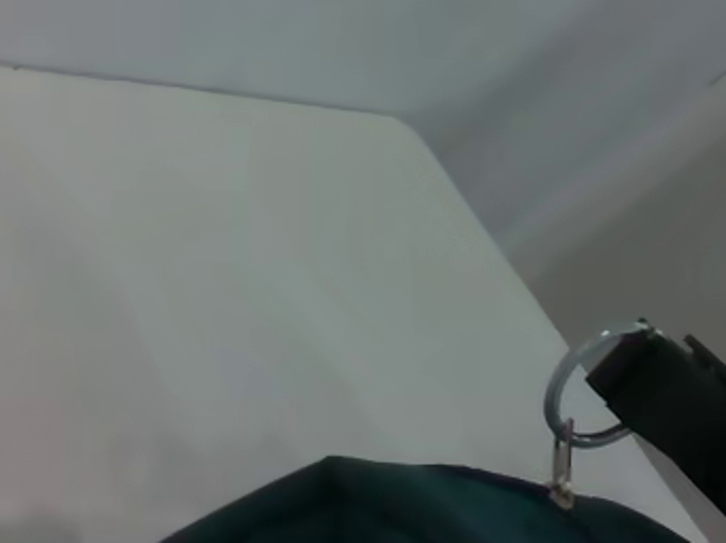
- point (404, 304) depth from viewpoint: 69.0 centimeters
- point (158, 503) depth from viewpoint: 44.4 centimeters
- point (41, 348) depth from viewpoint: 44.6 centimeters
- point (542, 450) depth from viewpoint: 71.3 centimeters
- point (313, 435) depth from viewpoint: 54.4 centimeters
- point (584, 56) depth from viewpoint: 92.5 centimeters
